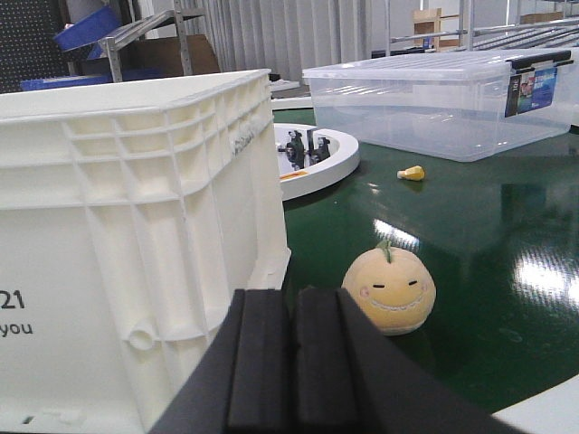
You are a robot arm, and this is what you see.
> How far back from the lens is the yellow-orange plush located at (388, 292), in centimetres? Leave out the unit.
34
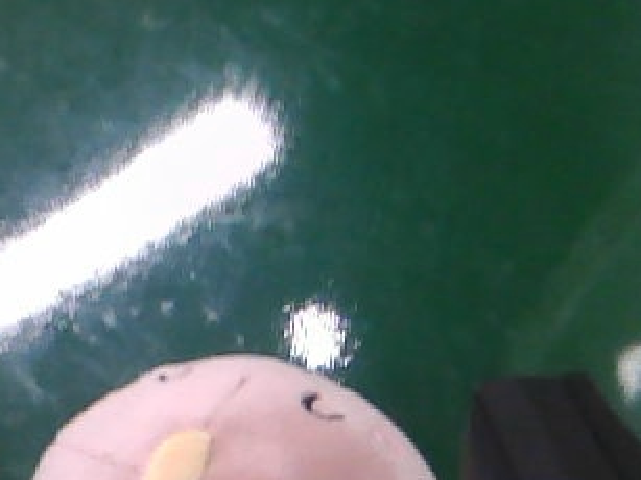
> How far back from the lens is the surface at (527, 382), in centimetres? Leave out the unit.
11
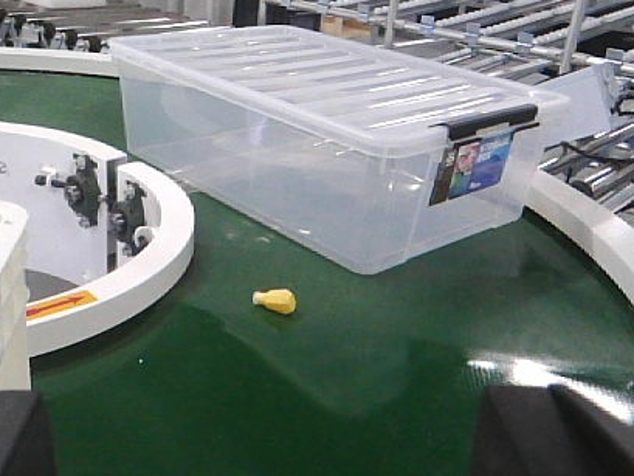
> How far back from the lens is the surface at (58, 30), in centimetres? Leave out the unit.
222
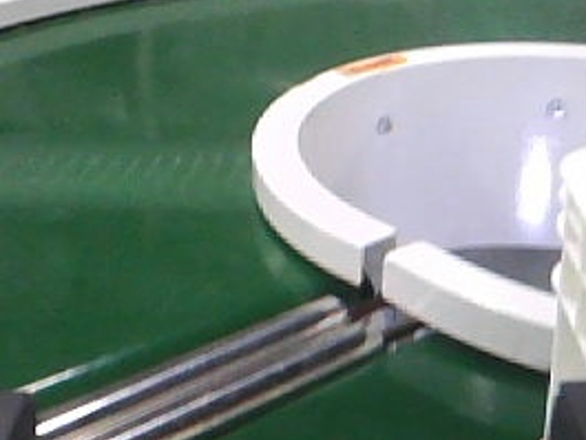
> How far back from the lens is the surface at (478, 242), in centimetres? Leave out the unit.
123
